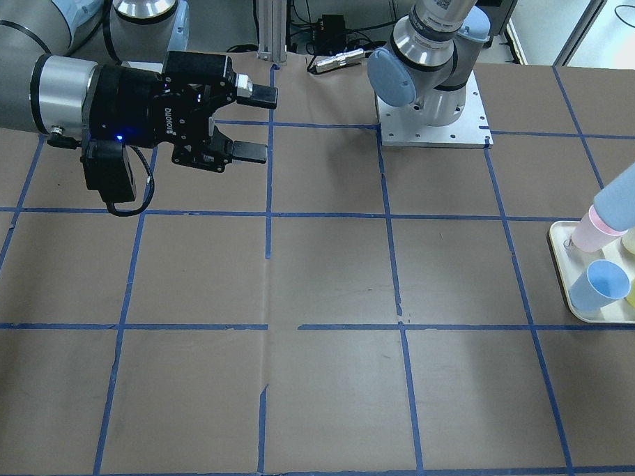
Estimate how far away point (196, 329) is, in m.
0.841
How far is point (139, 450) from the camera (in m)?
0.742
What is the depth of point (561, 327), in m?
0.875
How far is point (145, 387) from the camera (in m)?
0.793
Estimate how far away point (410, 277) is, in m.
0.912
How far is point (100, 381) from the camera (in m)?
0.793
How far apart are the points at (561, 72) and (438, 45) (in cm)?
57.0
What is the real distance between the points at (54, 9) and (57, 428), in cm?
59.2
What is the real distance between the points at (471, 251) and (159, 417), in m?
0.641
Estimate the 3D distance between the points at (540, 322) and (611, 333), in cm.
12.9
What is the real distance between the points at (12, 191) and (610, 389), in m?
1.167
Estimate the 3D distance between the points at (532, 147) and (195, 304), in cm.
81.2
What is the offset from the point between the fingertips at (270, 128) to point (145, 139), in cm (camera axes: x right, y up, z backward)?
-12.0, -1.9, 3.2
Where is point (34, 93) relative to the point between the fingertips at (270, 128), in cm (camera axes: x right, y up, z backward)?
-21.0, 1.5, 6.5
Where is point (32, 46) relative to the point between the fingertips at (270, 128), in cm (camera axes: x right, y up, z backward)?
-23.1, 7.2, 3.2
